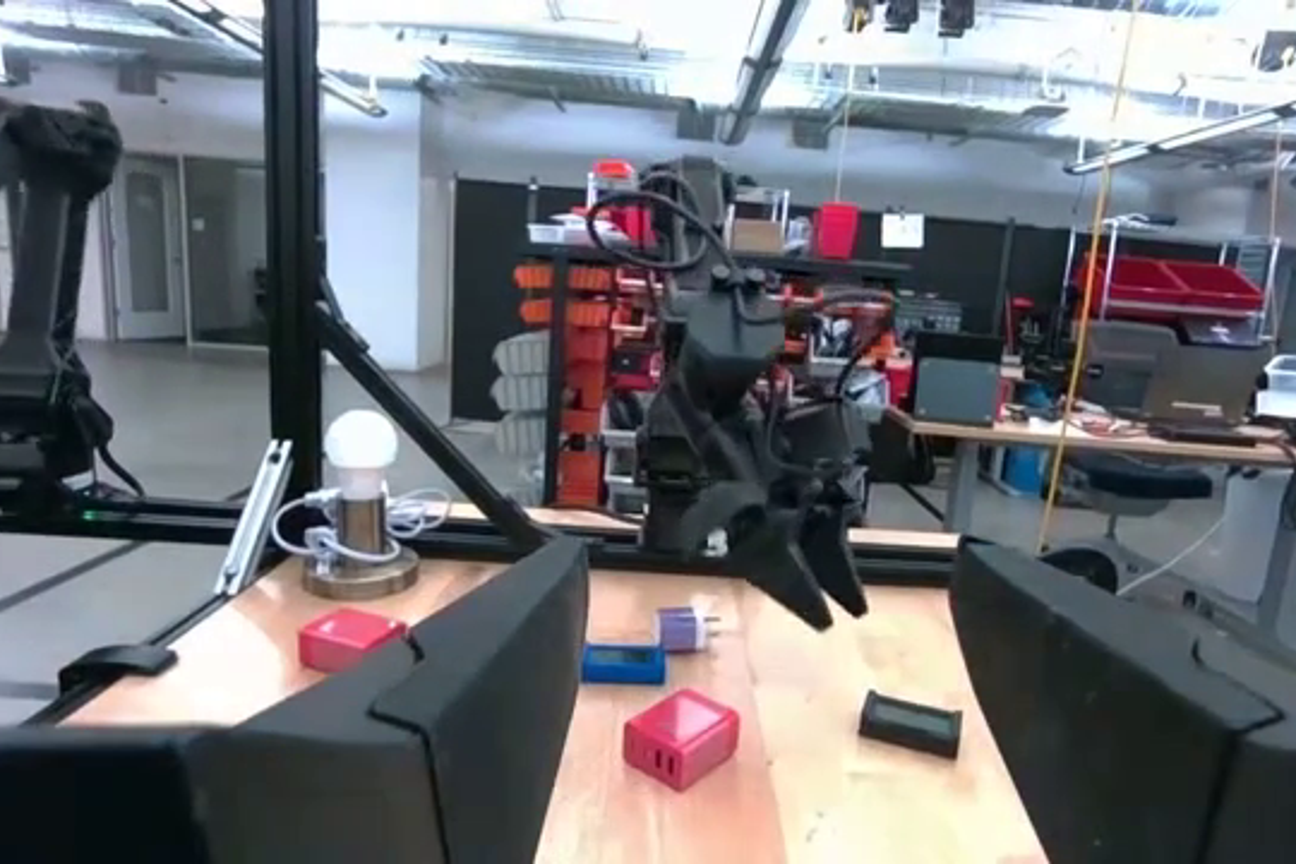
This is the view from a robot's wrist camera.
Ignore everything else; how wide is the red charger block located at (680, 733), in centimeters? The real-world width of the red charger block located at (680, 733) is close to 5.8 cm.
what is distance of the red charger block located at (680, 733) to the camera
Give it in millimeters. From where the picture was taken, the red charger block located at (680, 733) is about 443 mm away.
